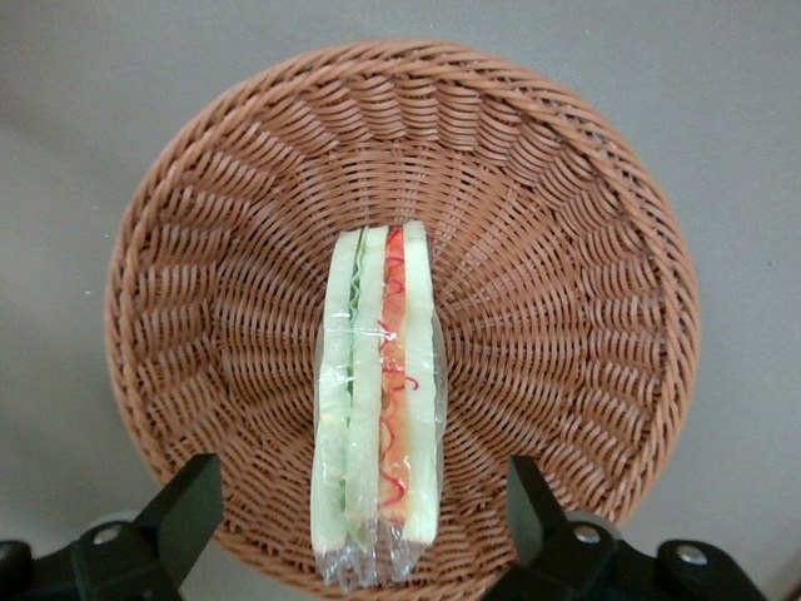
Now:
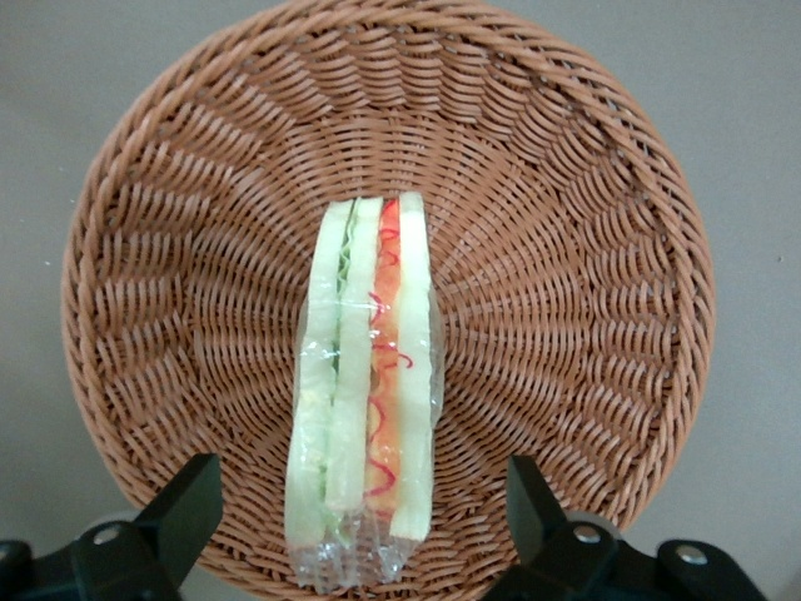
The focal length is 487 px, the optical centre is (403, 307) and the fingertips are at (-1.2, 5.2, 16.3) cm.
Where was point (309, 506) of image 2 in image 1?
[331, 517]
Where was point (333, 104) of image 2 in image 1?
[339, 139]
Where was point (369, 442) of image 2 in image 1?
[381, 458]
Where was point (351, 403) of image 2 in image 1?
[364, 426]
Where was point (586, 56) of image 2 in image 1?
[571, 95]
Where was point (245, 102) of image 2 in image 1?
[259, 145]
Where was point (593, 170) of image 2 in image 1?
[583, 194]
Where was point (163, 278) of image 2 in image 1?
[192, 305]
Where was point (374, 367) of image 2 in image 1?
[385, 390]
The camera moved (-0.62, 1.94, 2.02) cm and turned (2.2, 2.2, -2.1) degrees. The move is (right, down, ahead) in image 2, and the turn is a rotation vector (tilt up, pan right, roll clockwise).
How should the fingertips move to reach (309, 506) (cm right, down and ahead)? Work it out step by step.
Match in image 1: (331, 517)
Lens distortion: small
Corrected for the turn = (331, 517) rotated by (-2.2, -2.2, 2.1) degrees = (302, 538)
Parallax in y = 538 - 506 = 32 px
Pixels from centre = 538 - 307 = 231 px
Depth = (focal length × move down - pixels from centre × move ahead) / parallax = (487 × 1.94 - 231 × 2.02) / 32 = (944.78 - 466.62) / 32 = 478.16 / 32 = 14.9 cm
Right of the camera = (x - centre x) × depth / focal length = (309 - 403) × 14.9 / 487 = -2.9 cm
Down from the camera = (y - centre y) × depth / focal length = (506 - 307) × 14.9 / 487 = 6.1 cm
From the fingertips = (right, down, depth) - fingertips = (-2.9, 6.1, 14.9) - (-1.2, 5.2, 16.3) = (-1.7, 0.9, -1.4) cm
Between the fingers? yes
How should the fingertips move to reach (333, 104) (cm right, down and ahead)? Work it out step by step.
Match in image 1: (339, 139)
Lens distortion: small
Corrected for the turn = (339, 139) rotated by (-2.2, -2.2, 2.1) degrees = (327, 156)
Parallax in y = 156 - 104 = 52 px
Pixels from centre = 156 - 307 = -151 px
Depth = (focal length × move down - pixels from centre × move ahead) / parallax = (487 × 1.94 - (-151) × 2.02) / 52 = (944.78 - (-305.02)) / 52 = 1249.8 / 52 = 24.0 cm
Right of the camera = (x - centre x) × depth / focal length = (333 - 403) × 24.0 / 487 = -3.4 cm
Down from the camera = (y - centre y) × depth / focal length = (104 - 307) × 24.0 / 487 = -10.0 cm
From the fingertips = (right, down, depth) - fingertips = (-3.4, -10.0, 24.0) - (-1.2, 5.2, 16.3) = (-2.2, -15.2, 7.7) cm
Between the fingers? no
